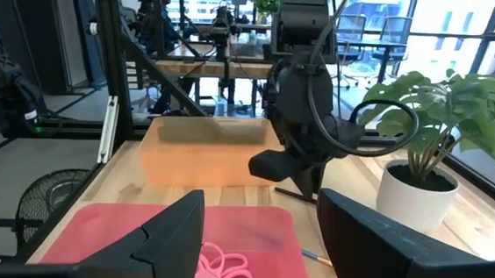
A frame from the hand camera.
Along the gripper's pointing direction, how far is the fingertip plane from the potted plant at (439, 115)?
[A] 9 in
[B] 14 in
A
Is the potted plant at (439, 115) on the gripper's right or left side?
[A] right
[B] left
A
